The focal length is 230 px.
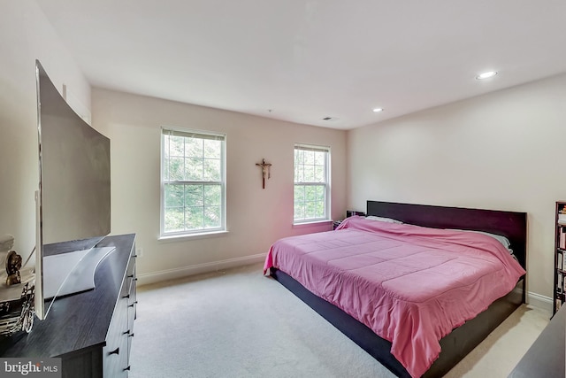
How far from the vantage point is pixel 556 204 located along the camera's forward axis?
7.49 ft

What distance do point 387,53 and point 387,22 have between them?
424 millimetres

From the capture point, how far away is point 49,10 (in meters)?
1.55

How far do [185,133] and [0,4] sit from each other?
2229 mm

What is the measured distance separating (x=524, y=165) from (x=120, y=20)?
4.09 m

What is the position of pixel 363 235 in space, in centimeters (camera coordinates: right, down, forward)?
(117, 68, 339)

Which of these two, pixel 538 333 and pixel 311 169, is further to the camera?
pixel 311 169

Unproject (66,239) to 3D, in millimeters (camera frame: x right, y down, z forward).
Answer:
(-1052, 245, 1142)

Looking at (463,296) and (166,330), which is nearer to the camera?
(463,296)

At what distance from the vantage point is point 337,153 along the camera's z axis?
4.84m

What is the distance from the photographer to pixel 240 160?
375cm

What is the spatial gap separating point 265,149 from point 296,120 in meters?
0.79

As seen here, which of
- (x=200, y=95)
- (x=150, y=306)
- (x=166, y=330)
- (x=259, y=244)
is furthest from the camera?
(x=259, y=244)

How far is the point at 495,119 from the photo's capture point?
2842 mm

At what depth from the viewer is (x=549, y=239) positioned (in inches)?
97.3

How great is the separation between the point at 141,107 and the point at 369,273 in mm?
3298

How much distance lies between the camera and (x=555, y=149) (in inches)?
96.1

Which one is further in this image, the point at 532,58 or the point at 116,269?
the point at 532,58

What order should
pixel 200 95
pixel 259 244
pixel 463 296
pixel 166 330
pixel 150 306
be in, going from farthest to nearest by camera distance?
pixel 259 244
pixel 200 95
pixel 150 306
pixel 166 330
pixel 463 296

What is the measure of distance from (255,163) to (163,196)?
1.45 meters

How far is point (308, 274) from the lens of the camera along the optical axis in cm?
248

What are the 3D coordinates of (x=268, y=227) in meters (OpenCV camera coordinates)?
(-0.25, 0.66, 4.05)

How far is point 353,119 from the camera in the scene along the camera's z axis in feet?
13.4
